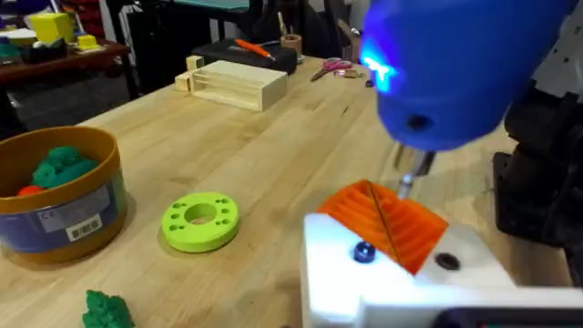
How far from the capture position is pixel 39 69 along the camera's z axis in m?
1.223

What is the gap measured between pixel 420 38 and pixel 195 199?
0.370 meters

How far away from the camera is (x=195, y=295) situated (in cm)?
32.0

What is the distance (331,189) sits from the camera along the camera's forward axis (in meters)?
0.468

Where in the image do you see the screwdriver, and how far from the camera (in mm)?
[257, 49], 813 mm

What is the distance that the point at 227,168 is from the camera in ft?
1.658

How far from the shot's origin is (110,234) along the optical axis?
14.51 inches

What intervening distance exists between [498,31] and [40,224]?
36.9 cm

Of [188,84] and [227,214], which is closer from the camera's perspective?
[227,214]

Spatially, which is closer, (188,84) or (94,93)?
(188,84)

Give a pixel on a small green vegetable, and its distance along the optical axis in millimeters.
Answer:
[107, 309], 278 millimeters

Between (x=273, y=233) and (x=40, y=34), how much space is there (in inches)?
59.26

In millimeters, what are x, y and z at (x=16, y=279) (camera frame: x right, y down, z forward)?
(-272, 112, 332)

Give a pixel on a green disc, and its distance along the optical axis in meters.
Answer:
(201, 220), 0.402 meters

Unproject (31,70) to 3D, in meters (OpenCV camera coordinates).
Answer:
(-0.934, -0.351, 1.203)

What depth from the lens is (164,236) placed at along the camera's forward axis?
385 mm

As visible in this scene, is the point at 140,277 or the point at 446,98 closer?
the point at 446,98

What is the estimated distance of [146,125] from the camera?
0.620 metres

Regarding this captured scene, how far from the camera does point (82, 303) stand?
0.310 metres

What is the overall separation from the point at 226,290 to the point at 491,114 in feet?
0.985

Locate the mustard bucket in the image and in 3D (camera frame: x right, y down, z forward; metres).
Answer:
[56, 211], at (-0.214, 0.041, 0.305)
